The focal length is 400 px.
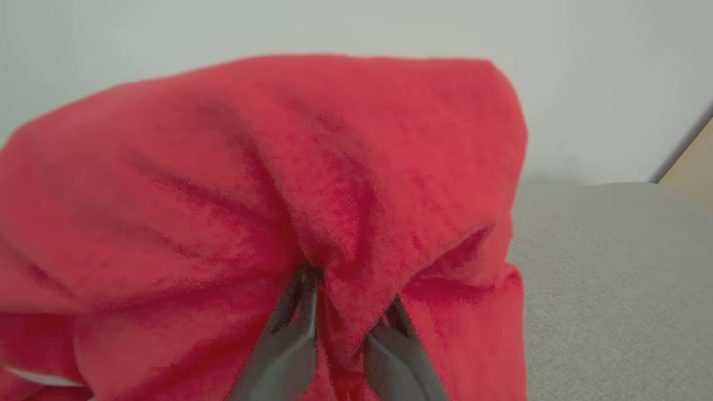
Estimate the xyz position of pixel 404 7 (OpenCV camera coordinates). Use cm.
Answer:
(4.3, -17.7, 38.6)

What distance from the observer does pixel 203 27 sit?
323 mm

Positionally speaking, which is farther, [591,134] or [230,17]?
[591,134]

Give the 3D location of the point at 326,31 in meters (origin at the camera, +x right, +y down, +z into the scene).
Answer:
(-0.027, -0.149, 0.368)

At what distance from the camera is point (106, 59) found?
0.998ft

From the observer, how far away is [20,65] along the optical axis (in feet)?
0.92

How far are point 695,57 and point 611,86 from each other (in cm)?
19.4

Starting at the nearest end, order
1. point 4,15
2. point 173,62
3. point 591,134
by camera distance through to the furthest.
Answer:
point 4,15 < point 173,62 < point 591,134

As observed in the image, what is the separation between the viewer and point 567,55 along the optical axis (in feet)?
1.67

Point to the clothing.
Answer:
(233, 194)

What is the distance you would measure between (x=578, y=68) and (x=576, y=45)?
0.118 feet

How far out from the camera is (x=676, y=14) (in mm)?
548

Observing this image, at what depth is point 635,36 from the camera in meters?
0.54

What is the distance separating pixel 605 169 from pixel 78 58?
0.78 meters

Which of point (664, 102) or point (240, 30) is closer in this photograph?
point (240, 30)

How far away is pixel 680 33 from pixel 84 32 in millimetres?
724

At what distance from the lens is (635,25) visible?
0.53m

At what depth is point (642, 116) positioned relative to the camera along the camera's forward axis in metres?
0.67
